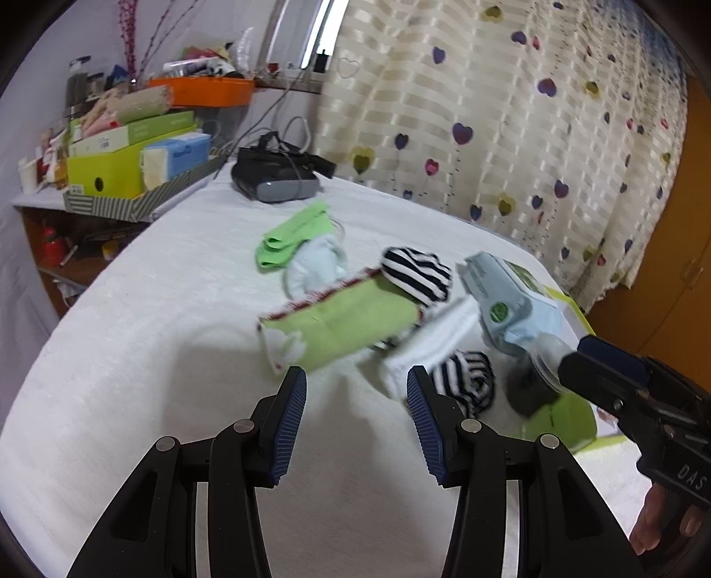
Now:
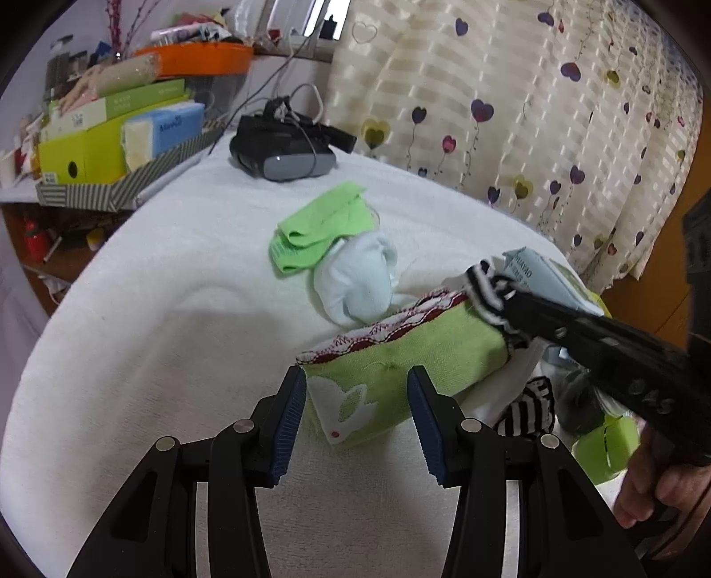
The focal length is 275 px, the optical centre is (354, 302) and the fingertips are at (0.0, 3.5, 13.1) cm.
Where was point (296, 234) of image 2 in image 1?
[274, 240]
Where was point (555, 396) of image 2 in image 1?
[495, 372]
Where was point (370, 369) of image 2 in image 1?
[307, 322]
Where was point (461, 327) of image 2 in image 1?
[375, 294]
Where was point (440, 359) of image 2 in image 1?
[357, 316]
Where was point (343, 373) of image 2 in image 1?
[288, 325]
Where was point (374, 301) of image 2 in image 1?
[322, 284]
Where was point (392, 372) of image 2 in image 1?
[322, 324]
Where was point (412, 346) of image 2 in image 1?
[336, 306]
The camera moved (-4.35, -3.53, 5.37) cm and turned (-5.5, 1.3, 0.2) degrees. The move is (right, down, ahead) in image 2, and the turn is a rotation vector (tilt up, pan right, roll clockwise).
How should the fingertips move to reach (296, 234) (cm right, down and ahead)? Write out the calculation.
Match in image 1: (274, 240)
Lens distortion: too large to triangulate
Depth by eye ≈ 19.8 cm
Right of the camera ≈ -4.4 cm
Down from the camera ≈ -5.1 cm
Offset = (right, down, depth) − fingertips = (-4.4, -5.1, 19.8) − (0.0, 3.5, 13.1) = (-4.4, -8.6, 6.7) cm
Would the fingertips close on that exact spot? no
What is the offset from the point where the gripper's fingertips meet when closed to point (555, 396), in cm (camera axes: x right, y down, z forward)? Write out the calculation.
Match in image 1: (495, 372)
Lens distortion: too large to triangulate
Depth by eye ≈ 20.0 cm
Right of the camera ≈ 19.2 cm
Down from the camera ≈ 9.0 cm
Offset = (right, down, depth) − fingertips = (19.2, 9.0, 20.0) − (0.0, 3.5, 13.1) = (19.2, 5.5, 6.9) cm
Would the fingertips close on that exact spot? no
